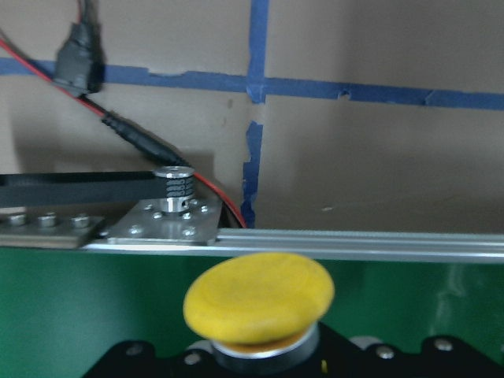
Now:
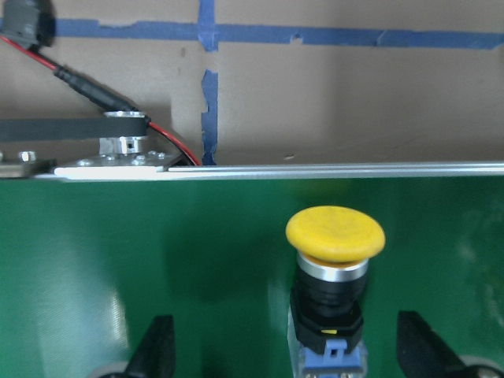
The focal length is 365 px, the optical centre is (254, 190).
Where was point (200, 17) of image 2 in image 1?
[250, 70]
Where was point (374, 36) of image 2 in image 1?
[422, 95]
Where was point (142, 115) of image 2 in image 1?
[191, 173]
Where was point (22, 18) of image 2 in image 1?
[75, 68]
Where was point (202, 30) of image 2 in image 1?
[251, 82]
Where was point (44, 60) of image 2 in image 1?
[92, 106]
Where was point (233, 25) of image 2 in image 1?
[282, 79]
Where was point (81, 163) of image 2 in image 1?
[133, 230]
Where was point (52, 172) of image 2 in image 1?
[105, 241]
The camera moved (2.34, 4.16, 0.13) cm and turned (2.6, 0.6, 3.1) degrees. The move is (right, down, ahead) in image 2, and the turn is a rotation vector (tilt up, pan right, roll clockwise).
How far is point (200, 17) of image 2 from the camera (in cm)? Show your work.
Match in image 1: (250, 70)
Lens distortion: small
With the camera's turn undone = (250, 70) rotated by (-2.6, -0.6, -3.1) degrees = (240, 89)
Disparity in y = 89 - 17 = 72 px
Pixels from centre = 89 - 190 = -101 px
Depth = (focal length · move down - pixels from centre · move ahead) / disparity = (365 · 4.16 - (-101) · 0.13) / 72 = (1518.4 - (-13.13)) / 72 = 1531.53 / 72 = 21.3 cm
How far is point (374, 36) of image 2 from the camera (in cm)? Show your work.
Match in image 1: (422, 95)
Lens distortion: small
With the camera's turn undone = (422, 95) rotated by (-2.6, -0.6, -3.1) degrees = (411, 104)
Disparity in y = 104 - 36 = 68 px
Pixels from centre = 104 - 190 = -86 px
Depth = (focal length · move down - pixels from centre · move ahead) / disparity = (365 · 4.16 - (-86) · 0.13) / 68 = (1518.4 - (-11.18)) / 68 = 1529.58 / 68 = 22.5 cm
